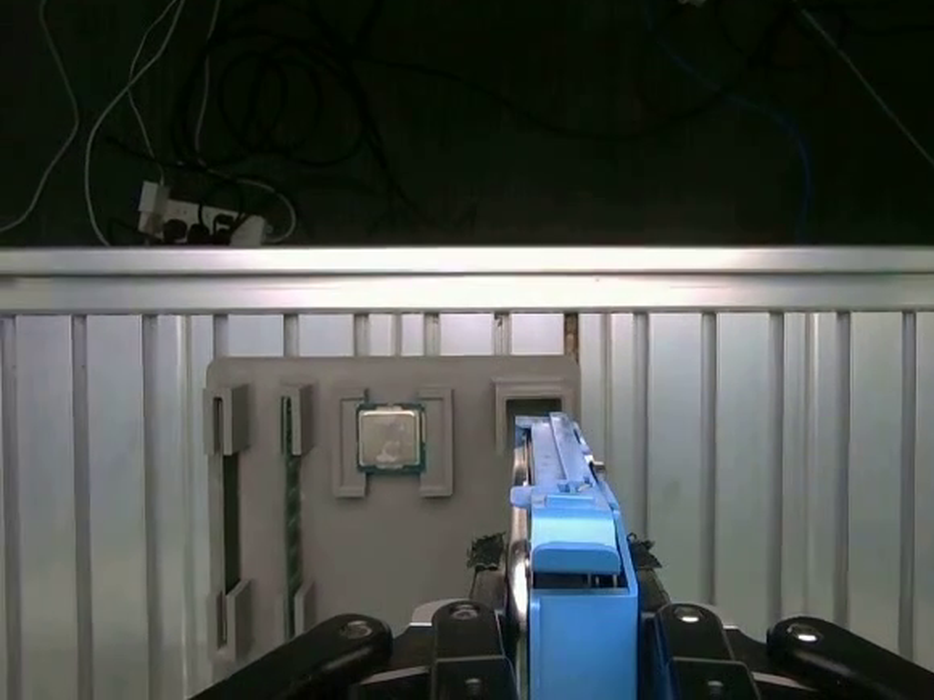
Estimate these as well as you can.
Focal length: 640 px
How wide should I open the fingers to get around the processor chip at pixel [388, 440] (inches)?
1.4 inches

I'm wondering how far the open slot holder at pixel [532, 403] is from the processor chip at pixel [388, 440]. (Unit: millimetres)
79 millimetres

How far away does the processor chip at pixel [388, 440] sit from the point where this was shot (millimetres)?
341 millimetres

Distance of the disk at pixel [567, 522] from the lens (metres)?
0.128 metres

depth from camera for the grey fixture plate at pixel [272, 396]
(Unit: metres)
0.343 metres

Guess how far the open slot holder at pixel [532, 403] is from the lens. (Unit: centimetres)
33.9 centimetres

